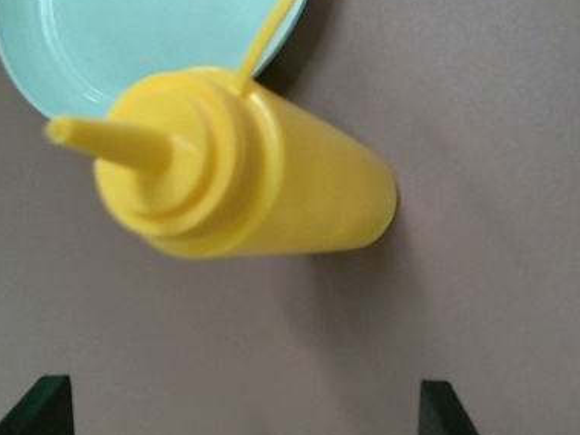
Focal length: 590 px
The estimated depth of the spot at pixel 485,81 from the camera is 25.0 centimeters.
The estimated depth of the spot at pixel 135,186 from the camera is 13.0 centimeters.
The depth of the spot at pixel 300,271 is 27.7 centimeters.
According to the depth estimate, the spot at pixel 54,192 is 33.2 centimeters from the camera.
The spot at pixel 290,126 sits 14.8 centimeters from the camera.
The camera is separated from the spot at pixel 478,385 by 24.6 centimeters.
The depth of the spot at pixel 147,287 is 30.7 centimeters.
